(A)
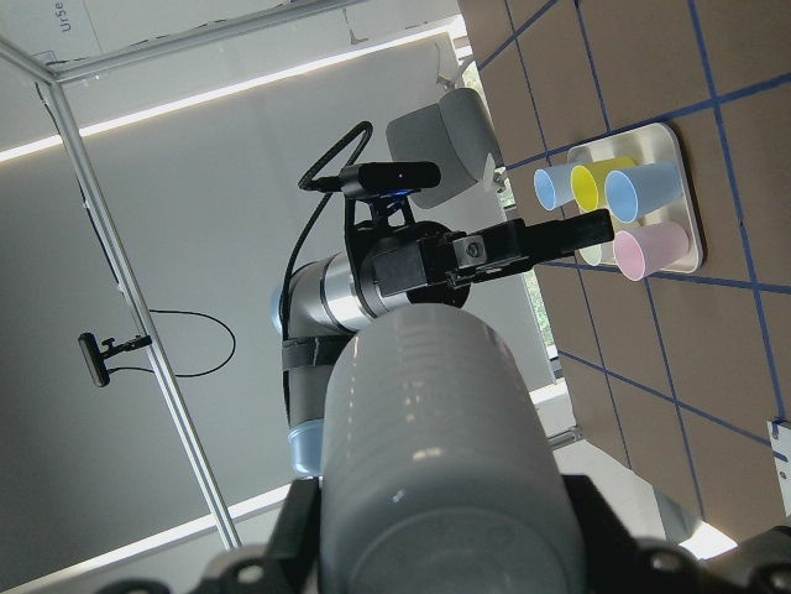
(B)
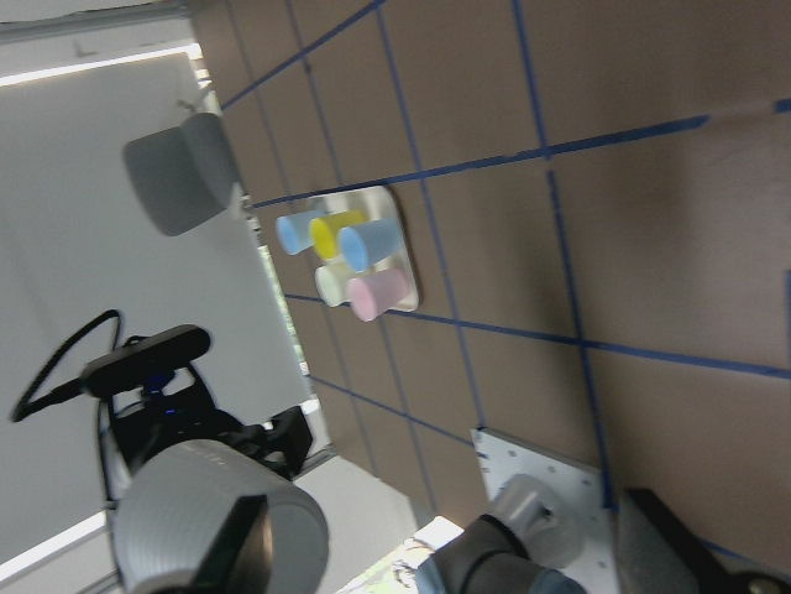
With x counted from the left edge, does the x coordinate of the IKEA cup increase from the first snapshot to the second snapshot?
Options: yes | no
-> no
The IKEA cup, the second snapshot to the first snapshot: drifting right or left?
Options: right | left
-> right
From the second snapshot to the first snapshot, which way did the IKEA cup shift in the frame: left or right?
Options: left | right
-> right
